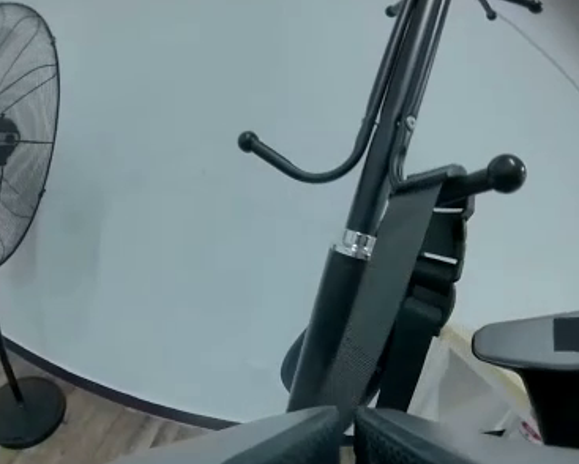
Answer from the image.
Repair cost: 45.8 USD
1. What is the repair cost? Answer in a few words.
45.8 USD
2. In this image, is the surface at (461, 280) over 70 inches away from the camera? (yes/no)
no
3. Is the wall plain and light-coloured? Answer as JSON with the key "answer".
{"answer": "yes"}
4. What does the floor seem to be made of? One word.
Wood
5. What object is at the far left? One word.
Fan
